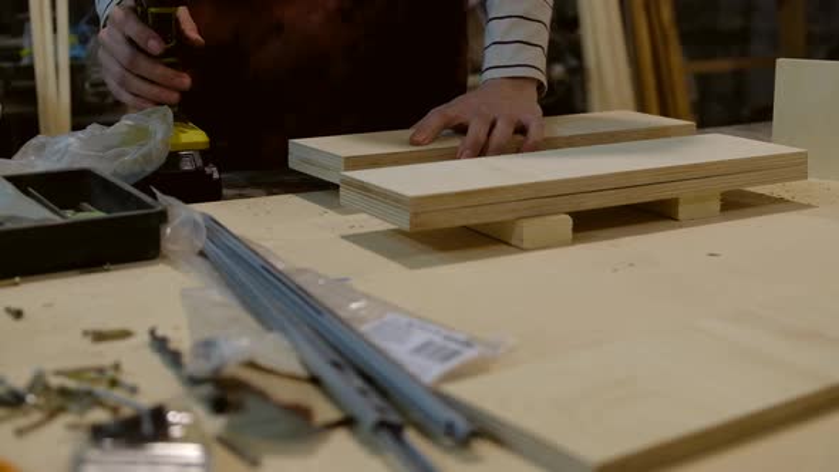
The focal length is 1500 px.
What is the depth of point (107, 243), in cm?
136.1
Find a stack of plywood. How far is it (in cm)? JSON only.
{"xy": [568, 178], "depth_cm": 147.4}
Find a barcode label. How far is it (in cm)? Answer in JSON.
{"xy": [421, 346], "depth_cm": 112.9}
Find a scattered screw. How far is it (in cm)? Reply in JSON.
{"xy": [107, 334], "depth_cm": 118.9}
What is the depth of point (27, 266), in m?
1.335
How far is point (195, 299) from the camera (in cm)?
124.2
